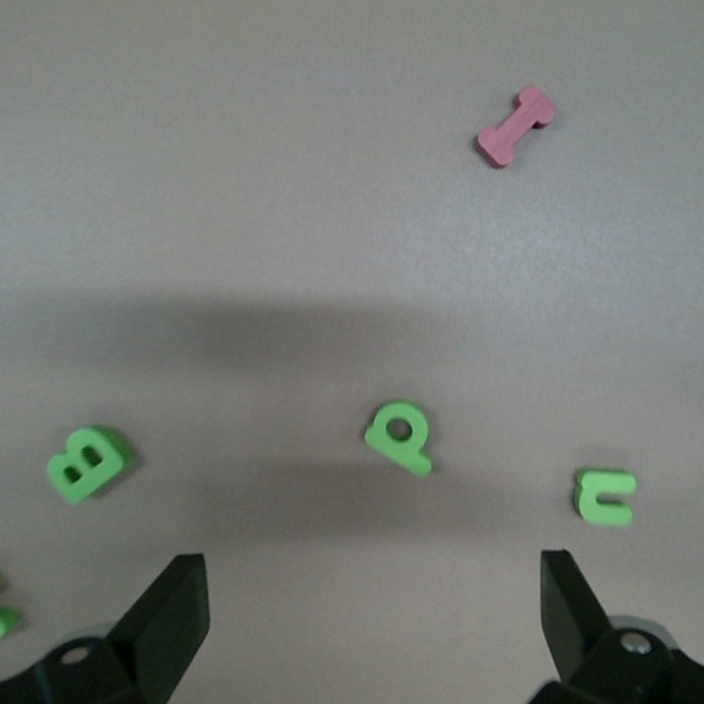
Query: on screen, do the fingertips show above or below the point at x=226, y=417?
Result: below
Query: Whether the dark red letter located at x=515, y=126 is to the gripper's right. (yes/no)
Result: yes
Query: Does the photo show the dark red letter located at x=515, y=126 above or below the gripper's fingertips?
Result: above
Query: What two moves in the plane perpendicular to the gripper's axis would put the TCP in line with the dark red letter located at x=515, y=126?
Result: right: 5.4 centimetres, then up: 14.4 centimetres
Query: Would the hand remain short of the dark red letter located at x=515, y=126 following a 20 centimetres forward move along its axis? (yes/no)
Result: no
